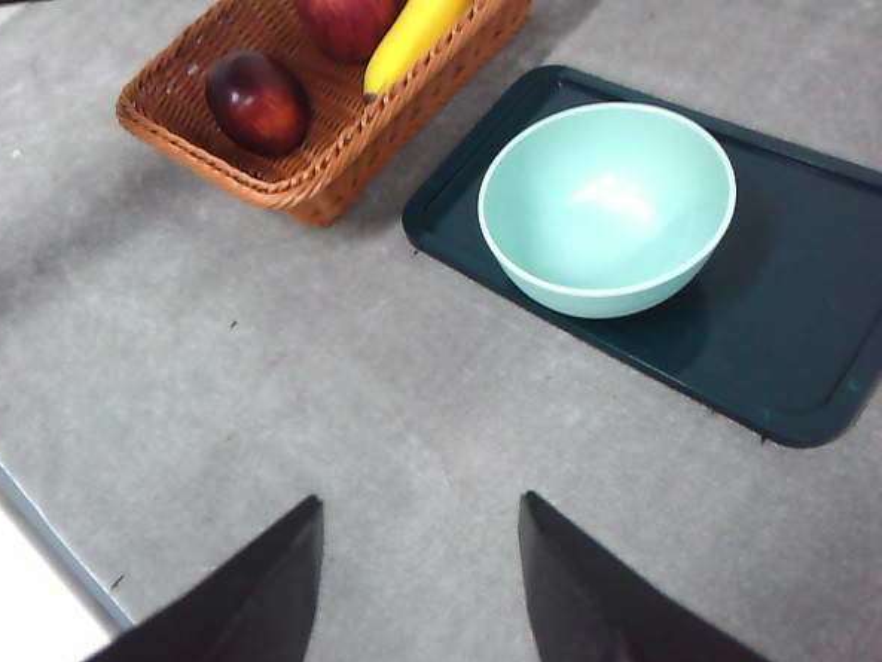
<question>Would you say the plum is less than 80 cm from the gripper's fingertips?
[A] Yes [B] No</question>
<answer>[A] Yes</answer>
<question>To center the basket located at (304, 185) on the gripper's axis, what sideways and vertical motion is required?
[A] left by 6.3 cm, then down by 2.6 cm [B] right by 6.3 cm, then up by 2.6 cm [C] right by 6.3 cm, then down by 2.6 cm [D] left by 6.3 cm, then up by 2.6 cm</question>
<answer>[D] left by 6.3 cm, then up by 2.6 cm</answer>
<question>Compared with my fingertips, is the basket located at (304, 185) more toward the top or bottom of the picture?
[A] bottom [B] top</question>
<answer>[B] top</answer>
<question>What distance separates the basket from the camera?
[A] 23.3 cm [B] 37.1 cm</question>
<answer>[B] 37.1 cm</answer>
